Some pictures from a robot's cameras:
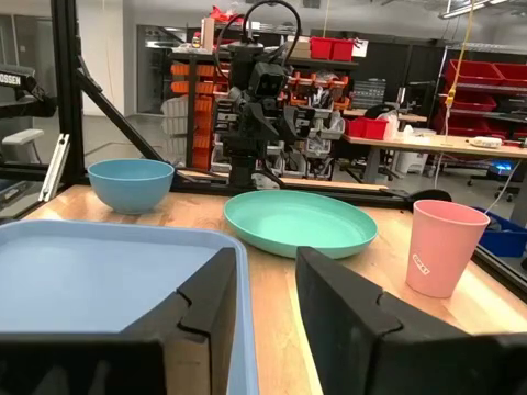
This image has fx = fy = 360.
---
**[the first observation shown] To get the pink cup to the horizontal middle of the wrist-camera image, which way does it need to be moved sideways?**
Left

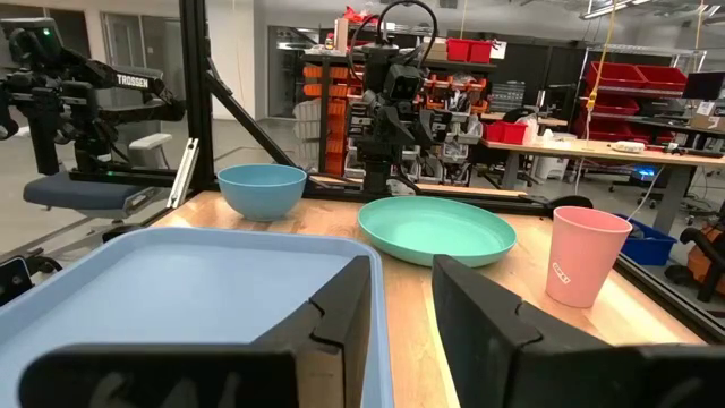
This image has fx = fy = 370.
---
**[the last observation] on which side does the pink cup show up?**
Right

